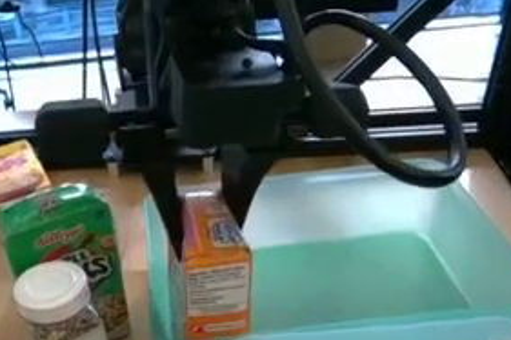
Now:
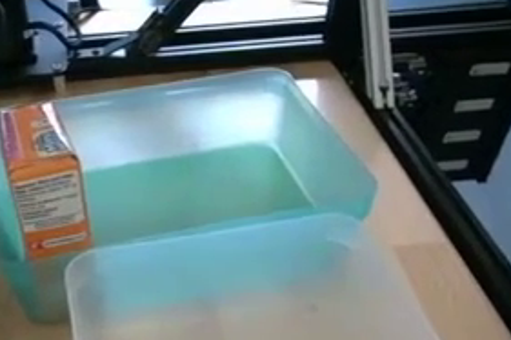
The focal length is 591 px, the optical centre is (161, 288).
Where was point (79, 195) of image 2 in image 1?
[246, 286]
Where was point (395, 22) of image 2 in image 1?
out of view
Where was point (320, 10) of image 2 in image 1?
[476, 92]
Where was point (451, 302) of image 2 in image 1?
out of view
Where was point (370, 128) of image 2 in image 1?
out of view
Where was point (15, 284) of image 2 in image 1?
out of view
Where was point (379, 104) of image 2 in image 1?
out of view
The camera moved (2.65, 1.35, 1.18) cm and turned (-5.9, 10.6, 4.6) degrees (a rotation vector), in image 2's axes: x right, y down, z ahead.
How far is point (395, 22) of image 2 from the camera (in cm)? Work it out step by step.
In image 1: out of view, so can't triangulate
Depth by eye ≈ 68.2 cm
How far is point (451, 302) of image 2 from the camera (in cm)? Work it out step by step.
In image 1: out of view, so can't triangulate
Depth by eye ≈ 41.5 cm
